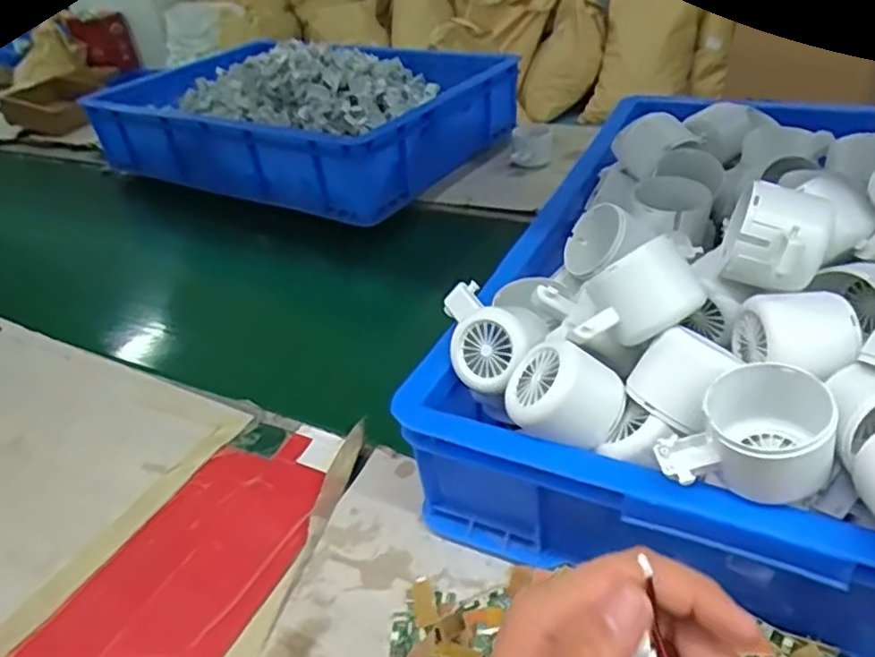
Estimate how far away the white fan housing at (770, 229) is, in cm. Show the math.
Edge pixels: (790, 188), (760, 289)
True span ≈ 5.8 cm
Span in the image = √((790 − 760)² + (289 − 188)²) = 105 px
Focal length ≈ 670 px
Distance = focal length × true span ÷ span in the image = 670 × 5.8 ÷ 105 = 37.0 cm
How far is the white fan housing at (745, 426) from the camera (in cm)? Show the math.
Edge pixels: (653, 446), (835, 445)
True span ≈ 9.1 cm
Span in the image = √((835 − 653)² + (446 − 445)²) = 182 px
Distance = focal length × true span ÷ span in the image = 670 × 9.1 ÷ 182 = 33.5 cm
